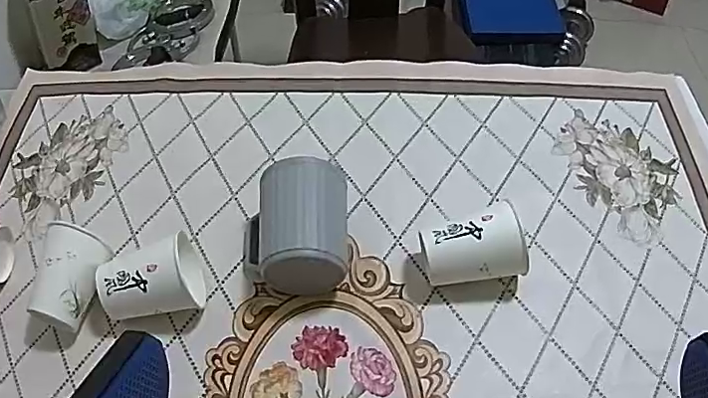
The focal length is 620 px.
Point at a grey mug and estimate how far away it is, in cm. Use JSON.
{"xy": [301, 225], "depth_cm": 50.6}
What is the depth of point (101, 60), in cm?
117.3
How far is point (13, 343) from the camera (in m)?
0.476
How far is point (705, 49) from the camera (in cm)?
205.7
